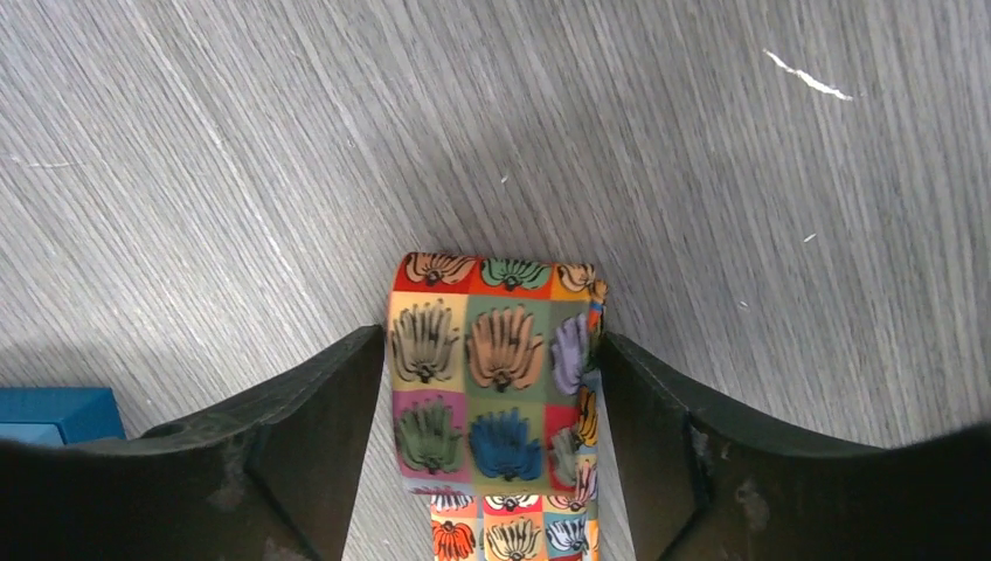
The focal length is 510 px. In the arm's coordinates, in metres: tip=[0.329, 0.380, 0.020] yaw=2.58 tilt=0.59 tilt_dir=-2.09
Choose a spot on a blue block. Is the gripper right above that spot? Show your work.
Blue block: at (77, 409)
Where the gripper would land: (487, 339)
Gap right in the picture ≈ -0.127 m
Gap up in the picture ≈ -0.023 m
Picture right, in the arm's axes = (cos(yaw), sin(yaw)) = (cos(2.58), sin(2.58)) = (-0.846, 0.533)
Picture up, in the arm's axes = (-sin(yaw), cos(yaw)) = (-0.533, -0.846)
Move = gap right × picture right + gap up × picture up = -0.127 × (-0.846, 0.533) + (-0.023) × (-0.533, -0.846) = (0.120, -0.048) m
Target = tip + move = (0.329, 0.380) + (0.120, -0.048) = (0.449, 0.332) m
Length of the move = √(0.120² + (-0.048)²) = 0.129 m
Lined up (within 0.02 m)? 0.129 ≥ 0.02, so no
